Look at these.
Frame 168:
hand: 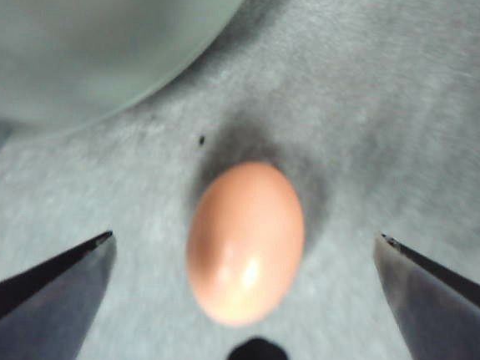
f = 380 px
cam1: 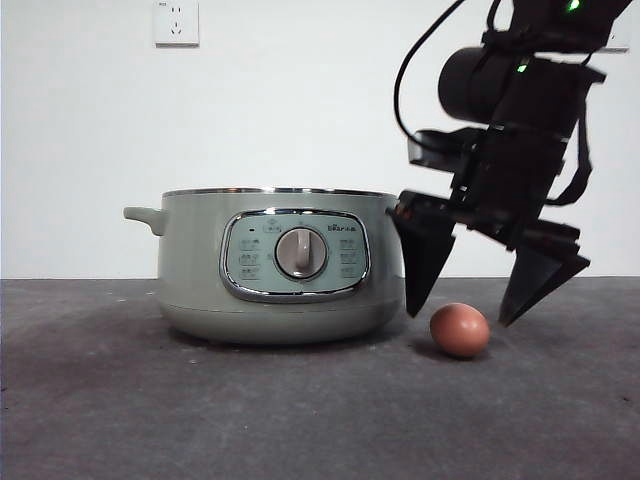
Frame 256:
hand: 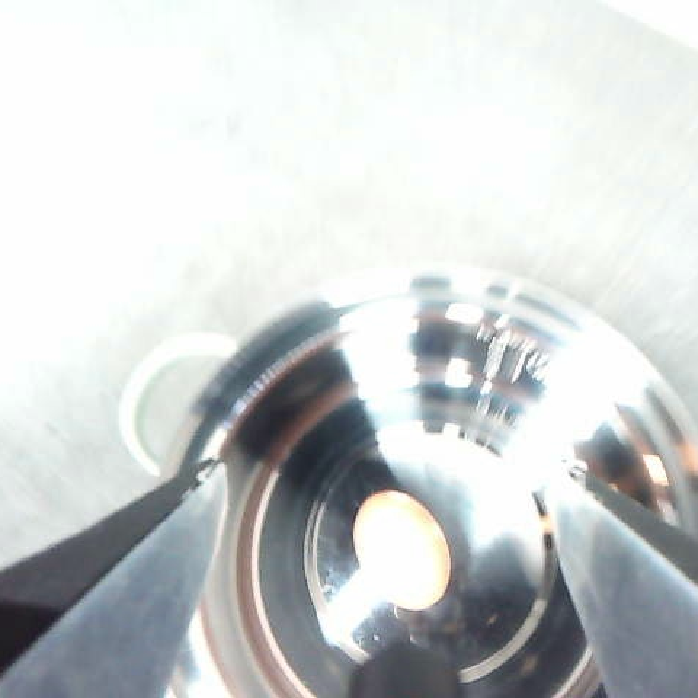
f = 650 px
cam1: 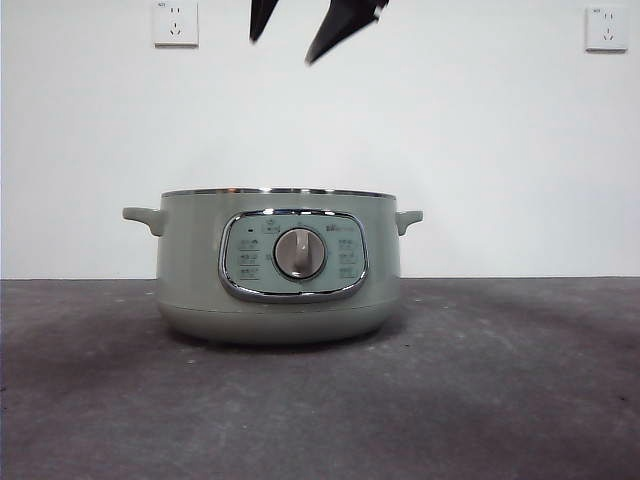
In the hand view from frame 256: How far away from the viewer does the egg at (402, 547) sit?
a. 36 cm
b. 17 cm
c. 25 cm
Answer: a
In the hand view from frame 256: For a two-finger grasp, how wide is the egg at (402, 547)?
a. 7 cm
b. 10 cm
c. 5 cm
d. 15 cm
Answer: c
